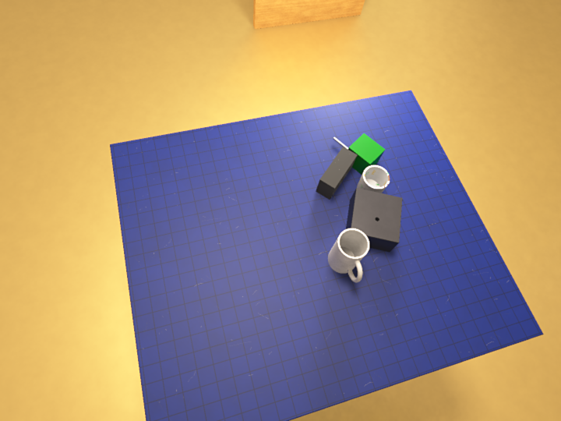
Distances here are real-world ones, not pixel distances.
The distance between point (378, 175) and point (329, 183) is 0.143 m.
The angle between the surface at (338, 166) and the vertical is 90 degrees.
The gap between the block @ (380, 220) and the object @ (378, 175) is 0.009 m.
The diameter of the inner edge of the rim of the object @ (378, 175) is 0.058 m.
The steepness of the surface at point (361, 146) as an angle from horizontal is 0 degrees.
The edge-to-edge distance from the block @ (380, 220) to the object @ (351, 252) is 0.011 m.
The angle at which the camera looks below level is 64 degrees.
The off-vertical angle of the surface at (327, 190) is 0 degrees.
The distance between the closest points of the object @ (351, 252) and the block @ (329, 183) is 0.122 m.
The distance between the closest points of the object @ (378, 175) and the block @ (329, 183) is 0.035 m.
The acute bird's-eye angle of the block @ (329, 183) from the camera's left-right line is 57 degrees.
